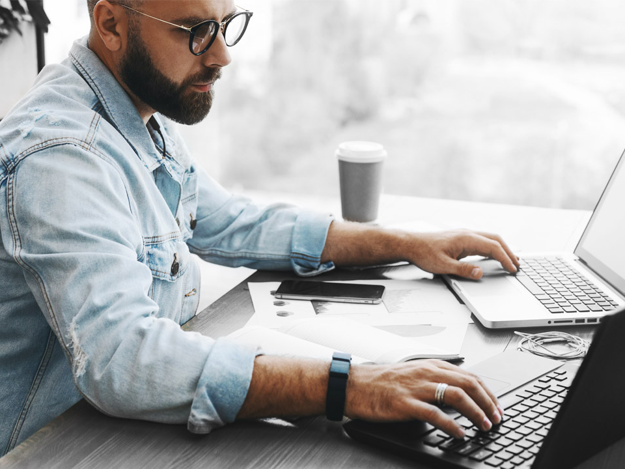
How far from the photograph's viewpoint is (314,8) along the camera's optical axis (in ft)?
20.0

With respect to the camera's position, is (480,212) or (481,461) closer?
(481,461)

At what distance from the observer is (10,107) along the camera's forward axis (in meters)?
1.43

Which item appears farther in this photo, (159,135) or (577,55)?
(577,55)

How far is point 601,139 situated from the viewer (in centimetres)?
539

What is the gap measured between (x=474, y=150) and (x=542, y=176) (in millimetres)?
603

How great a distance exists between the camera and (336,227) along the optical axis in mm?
1239

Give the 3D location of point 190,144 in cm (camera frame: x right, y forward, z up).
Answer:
(-45, 261, 33)

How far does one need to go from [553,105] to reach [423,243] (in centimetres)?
496

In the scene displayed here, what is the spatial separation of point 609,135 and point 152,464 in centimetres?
537

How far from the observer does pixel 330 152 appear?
248 inches

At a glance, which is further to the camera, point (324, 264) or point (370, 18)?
point (370, 18)

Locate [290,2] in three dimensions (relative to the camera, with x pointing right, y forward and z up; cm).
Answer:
(-19, 609, 197)

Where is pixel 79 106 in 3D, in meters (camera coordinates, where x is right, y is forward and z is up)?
(-0.30, 0.94, 0.17)

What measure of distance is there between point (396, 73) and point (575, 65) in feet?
4.71

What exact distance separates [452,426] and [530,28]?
5.41 m

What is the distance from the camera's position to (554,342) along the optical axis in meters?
0.95

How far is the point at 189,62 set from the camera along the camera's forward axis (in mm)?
1021

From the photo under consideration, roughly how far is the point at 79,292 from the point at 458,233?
65 cm

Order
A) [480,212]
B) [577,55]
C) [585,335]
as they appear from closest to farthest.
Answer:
[585,335], [480,212], [577,55]

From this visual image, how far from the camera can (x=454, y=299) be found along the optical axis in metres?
1.10

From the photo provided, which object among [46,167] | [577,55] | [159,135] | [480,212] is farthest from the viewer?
[577,55]

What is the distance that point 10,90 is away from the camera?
1454 millimetres
